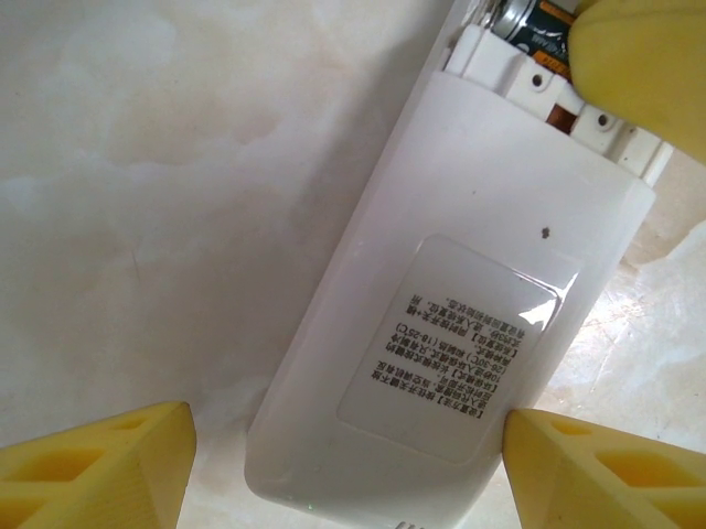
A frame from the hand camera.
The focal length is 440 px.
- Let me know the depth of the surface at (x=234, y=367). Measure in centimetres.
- It's roughly 10.0 centimetres from the lens.
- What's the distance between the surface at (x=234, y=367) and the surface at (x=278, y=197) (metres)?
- It's about 0.040 metres.
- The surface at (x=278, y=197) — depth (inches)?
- The surface at (x=278, y=197) sits about 3.7 inches away.
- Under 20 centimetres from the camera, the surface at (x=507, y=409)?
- Yes.
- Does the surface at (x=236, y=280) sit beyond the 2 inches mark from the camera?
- Yes.
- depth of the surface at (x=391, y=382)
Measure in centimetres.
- That's 8.6 centimetres.
